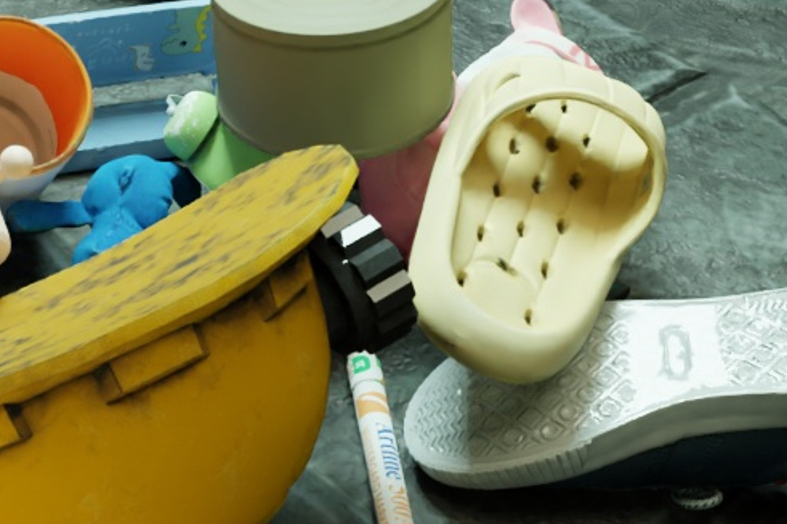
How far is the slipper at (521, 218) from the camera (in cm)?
71.0
